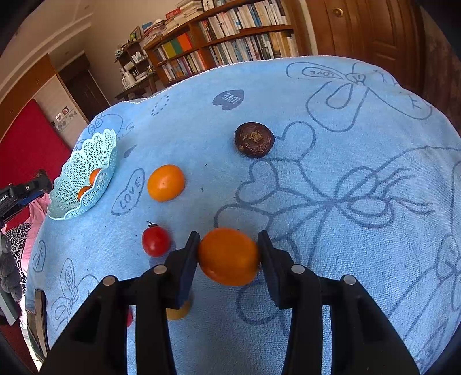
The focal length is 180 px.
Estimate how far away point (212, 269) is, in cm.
9.9
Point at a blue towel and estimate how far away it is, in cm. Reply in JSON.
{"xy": [356, 188], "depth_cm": 12.8}
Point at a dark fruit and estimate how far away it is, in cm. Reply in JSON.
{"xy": [253, 138], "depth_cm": 17.8}
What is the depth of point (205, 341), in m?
0.096
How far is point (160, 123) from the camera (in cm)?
33.6
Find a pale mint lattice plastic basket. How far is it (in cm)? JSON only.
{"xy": [98, 153], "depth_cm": 32.2}
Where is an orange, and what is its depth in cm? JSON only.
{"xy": [228, 254], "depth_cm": 9.8}
